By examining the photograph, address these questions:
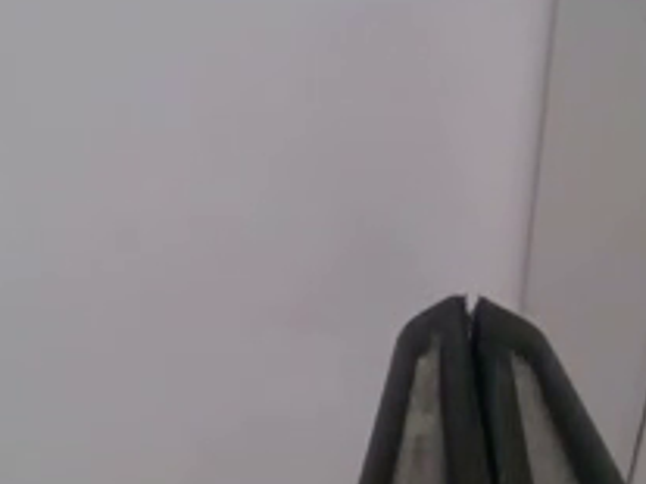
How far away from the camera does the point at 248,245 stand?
0.816 m

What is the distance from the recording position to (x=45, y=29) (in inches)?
28.29

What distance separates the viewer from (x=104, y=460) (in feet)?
3.079

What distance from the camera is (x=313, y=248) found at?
819mm

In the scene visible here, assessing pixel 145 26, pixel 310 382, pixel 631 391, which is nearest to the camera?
pixel 631 391

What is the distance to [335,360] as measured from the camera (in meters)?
0.883

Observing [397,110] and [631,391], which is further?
[397,110]

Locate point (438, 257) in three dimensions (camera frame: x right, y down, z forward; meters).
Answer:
(0.094, 0.014, 0.829)

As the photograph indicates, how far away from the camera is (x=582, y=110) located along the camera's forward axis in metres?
0.647

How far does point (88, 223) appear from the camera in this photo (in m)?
0.800

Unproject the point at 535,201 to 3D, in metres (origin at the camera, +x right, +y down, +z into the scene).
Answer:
(0.163, -0.030, 0.790)

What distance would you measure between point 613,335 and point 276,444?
42.6 centimetres

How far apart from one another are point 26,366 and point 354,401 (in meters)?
0.281

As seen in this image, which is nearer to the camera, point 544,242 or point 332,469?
point 544,242

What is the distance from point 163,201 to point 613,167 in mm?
353

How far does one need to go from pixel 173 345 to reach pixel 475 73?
33.6cm

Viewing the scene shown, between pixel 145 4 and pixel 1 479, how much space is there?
1.564 feet

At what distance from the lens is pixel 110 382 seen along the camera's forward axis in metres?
0.886

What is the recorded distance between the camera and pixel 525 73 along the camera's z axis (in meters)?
0.747

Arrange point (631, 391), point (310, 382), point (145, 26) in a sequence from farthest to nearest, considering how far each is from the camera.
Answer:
1. point (310, 382)
2. point (145, 26)
3. point (631, 391)

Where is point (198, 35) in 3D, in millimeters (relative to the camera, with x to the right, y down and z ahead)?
(-83, -137, 724)

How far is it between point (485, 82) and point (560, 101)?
0.068 metres

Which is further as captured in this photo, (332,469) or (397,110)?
(332,469)
